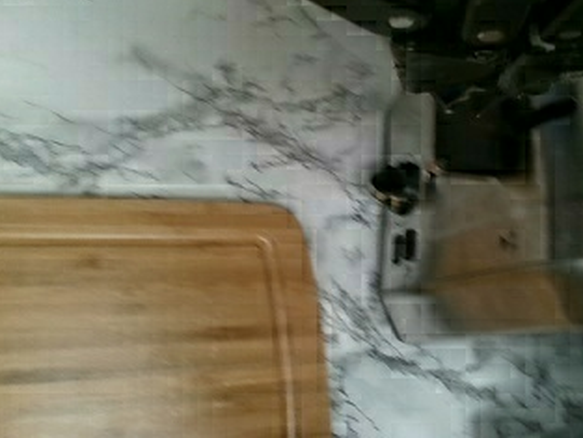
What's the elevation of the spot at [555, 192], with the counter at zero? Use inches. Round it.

~7 in

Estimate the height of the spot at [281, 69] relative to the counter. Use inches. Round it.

~0 in

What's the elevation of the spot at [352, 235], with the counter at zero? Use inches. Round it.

~0 in

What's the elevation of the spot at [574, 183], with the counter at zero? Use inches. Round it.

~7 in

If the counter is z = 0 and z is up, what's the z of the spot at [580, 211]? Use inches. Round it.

~7 in

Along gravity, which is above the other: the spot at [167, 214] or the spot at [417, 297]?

the spot at [417, 297]

